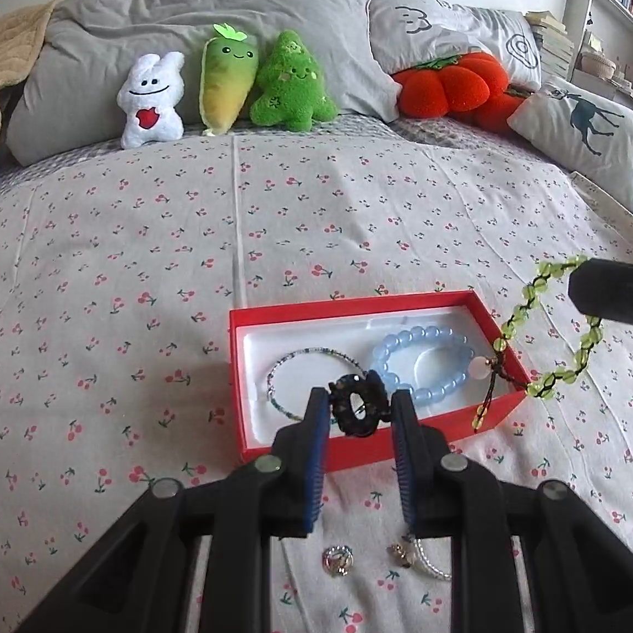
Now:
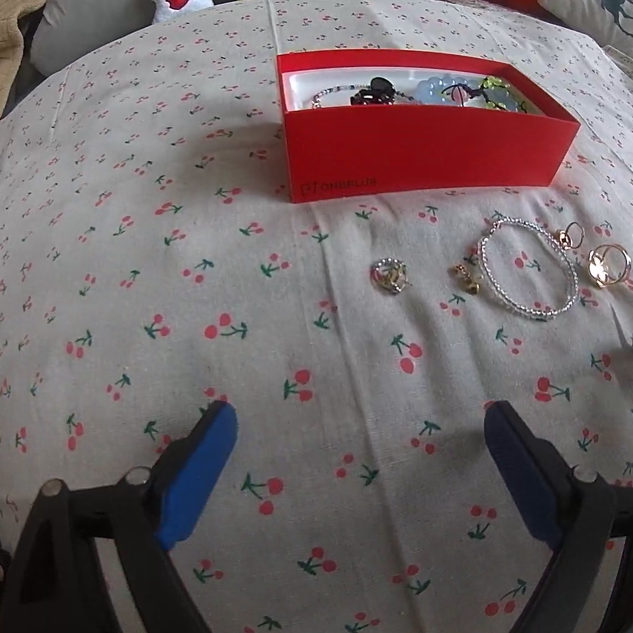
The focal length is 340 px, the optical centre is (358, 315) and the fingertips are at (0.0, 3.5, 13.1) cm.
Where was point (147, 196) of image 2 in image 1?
[117, 449]
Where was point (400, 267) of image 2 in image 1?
[347, 553]
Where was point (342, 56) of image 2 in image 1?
[298, 307]
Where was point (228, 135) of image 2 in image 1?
[186, 381]
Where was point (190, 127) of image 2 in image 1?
[148, 351]
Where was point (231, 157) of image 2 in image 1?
[191, 418]
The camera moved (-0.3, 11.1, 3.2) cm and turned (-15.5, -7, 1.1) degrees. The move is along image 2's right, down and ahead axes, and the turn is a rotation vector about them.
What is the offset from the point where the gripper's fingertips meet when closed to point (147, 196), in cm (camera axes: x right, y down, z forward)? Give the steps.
Same point in image 1: (117, 449)
Lens distortion: too large to triangulate
Estimated depth ~ 16.7 cm
Right of the camera ~ -12.7 cm
Down from the camera ~ -7.2 cm
From the fingertips = (right, down, depth) - fingertips = (-12.7, -7.2, 16.7) - (0.0, 3.5, 13.1) = (-12.7, -10.7, 3.6) cm
Between the fingers? no
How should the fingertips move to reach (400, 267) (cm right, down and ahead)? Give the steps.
Same point in image 1: (347, 553)
Lens distortion: too large to triangulate
Estimated depth ~ 15.8 cm
Right of the camera = (x - centre x) * depth / focal length = (400 - 358) * 15.8 / 340 = 2.0 cm
Down from the camera = (y - centre y) * depth / focal length = (267 - 315) * 15.8 / 340 = -2.2 cm
From the fingertips = (right, down, depth) - fingertips = (2.0, -2.2, 15.8) - (0.0, 3.5, 13.1) = (2.0, -5.7, 2.7) cm
Between the fingers? no
